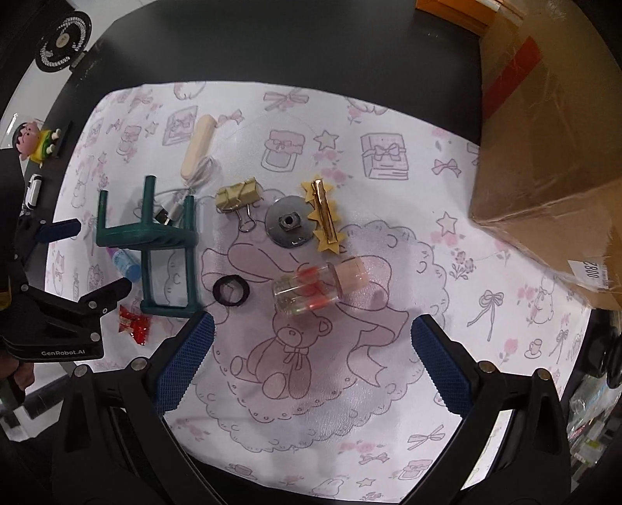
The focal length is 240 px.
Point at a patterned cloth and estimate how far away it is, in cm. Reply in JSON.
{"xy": [361, 425], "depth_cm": 15.7}
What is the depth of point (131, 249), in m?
0.151
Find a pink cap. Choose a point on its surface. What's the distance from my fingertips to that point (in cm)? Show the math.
Where the fingertips would meet: at (313, 312), depth ≈ 12.9 cm
Pink cap: at (353, 277), depth ≈ 16.7 cm
Ahead = object depth - fingertip depth = 16.7 - 12.9 = 3.8 cm
Right of the fingertips ≈ 2.8 cm
Down from the fingertips ≈ -1.4 cm
Total distance = √(ahead² + right² + down²) = √(3.8² + 2.8² + (-1.4)²) = 4.9 cm
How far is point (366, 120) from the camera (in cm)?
17.4
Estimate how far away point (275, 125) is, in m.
0.178
